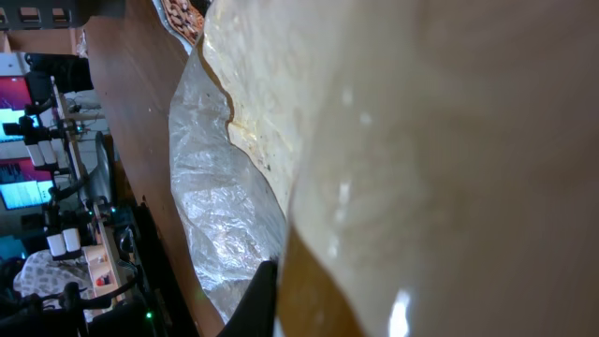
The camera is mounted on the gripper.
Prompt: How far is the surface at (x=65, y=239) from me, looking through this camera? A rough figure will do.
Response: 166 centimetres

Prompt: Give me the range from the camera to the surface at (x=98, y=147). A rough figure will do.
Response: 199 centimetres

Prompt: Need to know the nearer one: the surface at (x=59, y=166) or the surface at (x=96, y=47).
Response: The surface at (x=96, y=47)

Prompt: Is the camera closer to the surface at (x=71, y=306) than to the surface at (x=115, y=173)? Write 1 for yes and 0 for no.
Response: 1

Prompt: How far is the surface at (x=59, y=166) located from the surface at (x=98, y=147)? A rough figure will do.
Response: 65 centimetres

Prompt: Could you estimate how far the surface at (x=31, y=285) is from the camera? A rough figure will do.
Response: 215 centimetres

